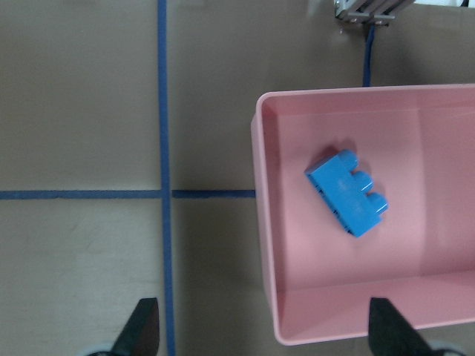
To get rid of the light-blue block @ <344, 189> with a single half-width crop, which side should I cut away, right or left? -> right
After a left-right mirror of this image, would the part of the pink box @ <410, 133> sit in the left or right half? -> left
